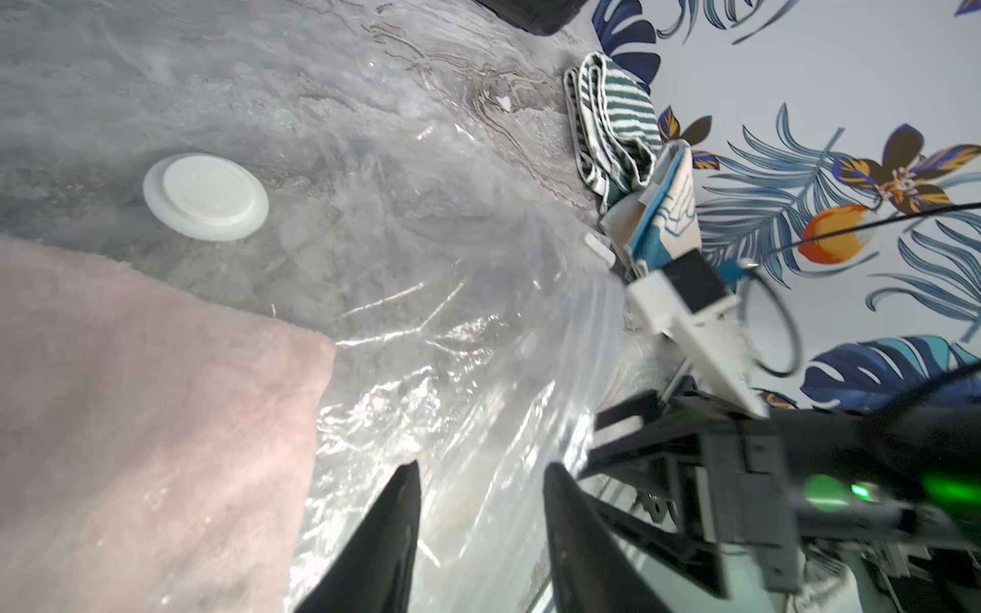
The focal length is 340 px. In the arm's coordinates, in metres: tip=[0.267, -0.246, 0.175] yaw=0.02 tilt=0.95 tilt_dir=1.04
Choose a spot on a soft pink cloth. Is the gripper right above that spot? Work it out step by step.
Soft pink cloth: pixel (161, 392)
Spot straight below the gripper: (334, 441)
Error right in the image: about -0.088 m
Error up in the image: about 0.027 m
Image right, in the arm's axes = (cos(yaw), sin(yaw)) = (cos(0.02), sin(0.02)) = (1.000, 0.020)
Image up, in the arm's axes = (-sin(yaw), cos(yaw)) = (-0.020, 1.000)
Move = error right * image right + error up * image up = -0.088 * (1.000, 0.020) + 0.027 * (-0.020, 1.000) = (-0.089, 0.025) m
New position = tip + move = (0.267, -0.246) + (-0.089, 0.025) = (0.178, -0.221) m
Length of the move = sqrt((-0.089)^2 + 0.025^2) = 0.092 m
Lined up (within 0.02 m)? 0.092 >= 0.02, so no
